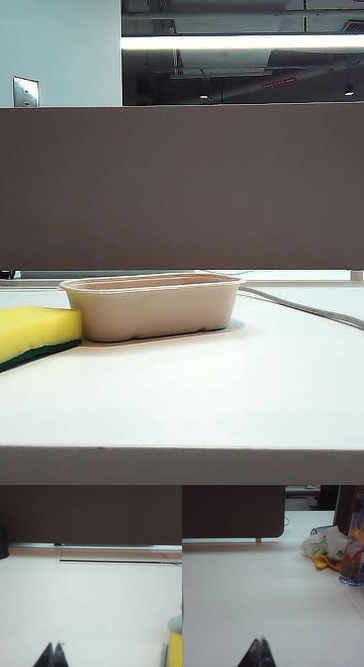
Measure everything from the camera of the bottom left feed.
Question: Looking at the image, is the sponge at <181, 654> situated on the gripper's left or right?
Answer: Right.

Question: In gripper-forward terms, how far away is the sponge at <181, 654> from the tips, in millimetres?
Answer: 95 millimetres.

